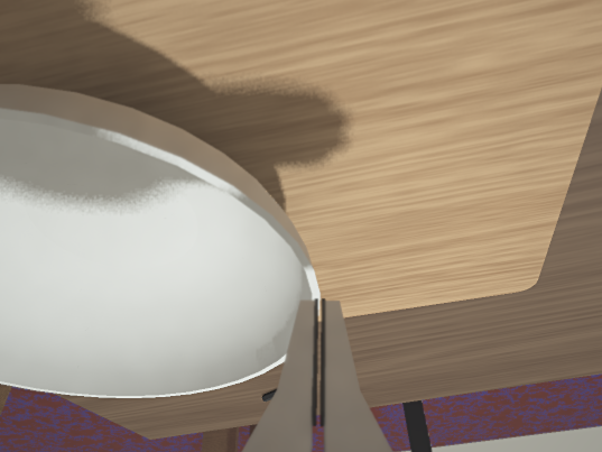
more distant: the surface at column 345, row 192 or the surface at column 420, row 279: surface at column 420, row 279
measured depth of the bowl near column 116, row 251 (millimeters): 218
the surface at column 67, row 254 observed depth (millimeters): 218
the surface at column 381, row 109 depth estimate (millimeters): 164
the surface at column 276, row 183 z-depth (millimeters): 192
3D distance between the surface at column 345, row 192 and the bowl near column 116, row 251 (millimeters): 117
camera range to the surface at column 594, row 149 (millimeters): 182
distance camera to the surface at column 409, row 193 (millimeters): 198
